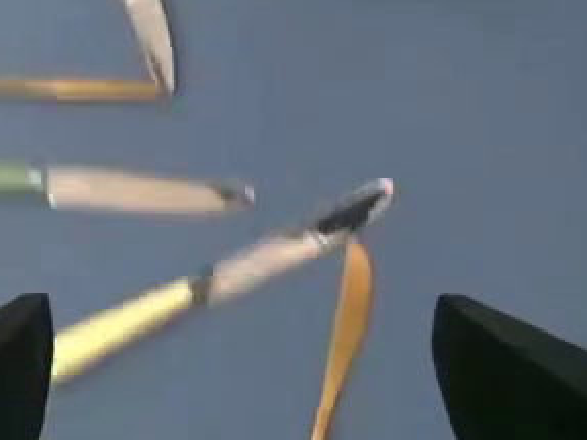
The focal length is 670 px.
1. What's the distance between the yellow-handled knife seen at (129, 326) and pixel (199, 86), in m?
0.129 meters
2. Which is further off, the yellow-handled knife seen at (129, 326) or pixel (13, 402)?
the yellow-handled knife seen at (129, 326)
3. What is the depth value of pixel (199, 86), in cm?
33.9 centimeters
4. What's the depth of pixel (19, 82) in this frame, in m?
0.363 meters
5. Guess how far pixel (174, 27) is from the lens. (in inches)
13.5 inches
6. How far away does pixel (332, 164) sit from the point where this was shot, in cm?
32.2 centimeters
